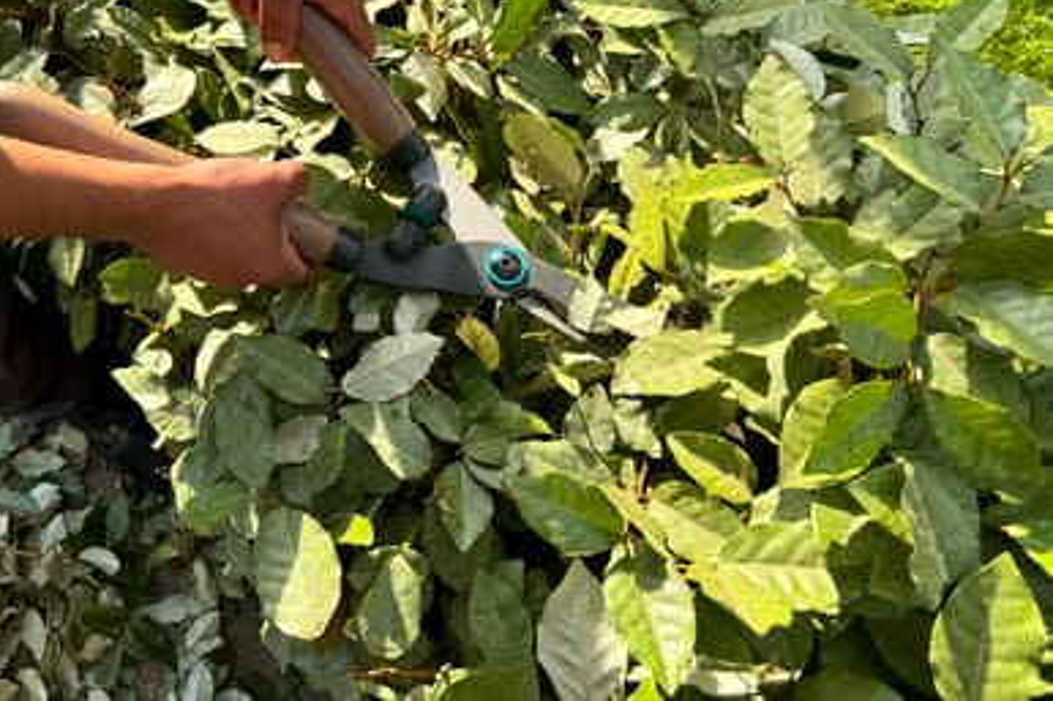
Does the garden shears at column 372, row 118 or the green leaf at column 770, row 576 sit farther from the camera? The garden shears.
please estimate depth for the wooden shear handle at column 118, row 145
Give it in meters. 1.254 meters.
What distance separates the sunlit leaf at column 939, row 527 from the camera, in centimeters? 106.7 centimeters.
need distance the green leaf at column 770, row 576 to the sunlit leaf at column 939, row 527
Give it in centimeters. 9.3 centimeters.
